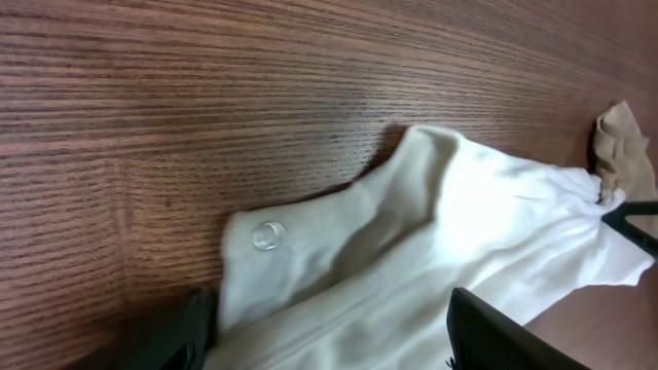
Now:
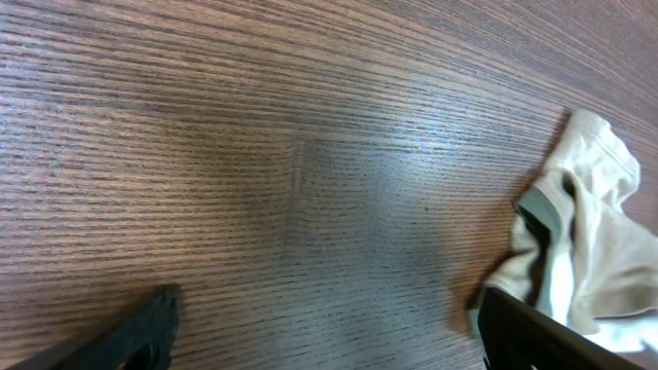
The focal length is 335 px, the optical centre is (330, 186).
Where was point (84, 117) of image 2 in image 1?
out of view
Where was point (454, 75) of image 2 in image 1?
[231, 26]
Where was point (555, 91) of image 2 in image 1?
[426, 34]
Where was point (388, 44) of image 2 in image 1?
out of view
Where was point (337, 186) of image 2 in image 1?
[21, 229]
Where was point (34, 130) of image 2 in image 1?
out of view
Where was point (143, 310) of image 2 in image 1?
on the gripper
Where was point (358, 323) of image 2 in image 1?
out of view
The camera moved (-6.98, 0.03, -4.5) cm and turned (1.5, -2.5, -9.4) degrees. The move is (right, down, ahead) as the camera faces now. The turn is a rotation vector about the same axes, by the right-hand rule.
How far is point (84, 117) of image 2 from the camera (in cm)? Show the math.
In image 1: out of view, so can't triangulate
Depth ≈ 8.1 cm
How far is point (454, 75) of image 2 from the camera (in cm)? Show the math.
In image 1: (231, 26)
Lens distortion: small
Without the rotation = (231, 26) rotated by (-1.5, 2.5, 9.4) degrees = (274, 26)
Parallax in x = 274 - 454 = -180 px
Pixels from centre = 274 - 330 = -56 px
Depth = (focal length × move right - pixels from centre × move ahead) / parallax = (335 × (-6.98) - (-56) × (-4.5)) / (-180) = (-2338.3 - 252) / (-180) = -2590.3 / (-180) = 14.4 cm
